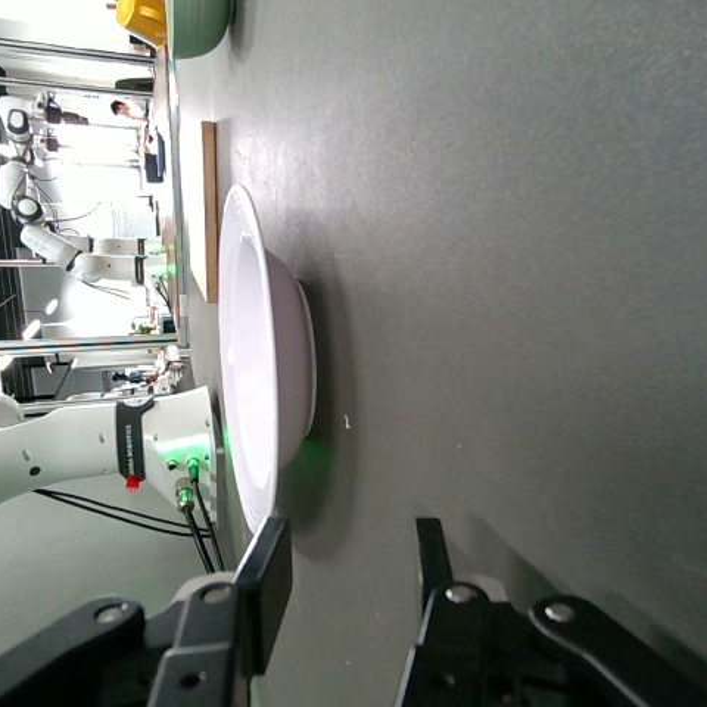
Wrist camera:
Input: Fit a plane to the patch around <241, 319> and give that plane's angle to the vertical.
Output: 63 degrees.
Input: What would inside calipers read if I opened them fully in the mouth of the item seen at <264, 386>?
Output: 19.8 cm.
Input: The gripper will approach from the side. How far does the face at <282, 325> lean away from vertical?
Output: 58 degrees.
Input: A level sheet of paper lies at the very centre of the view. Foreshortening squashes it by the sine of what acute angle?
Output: 19 degrees.
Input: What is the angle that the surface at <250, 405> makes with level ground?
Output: 23 degrees.
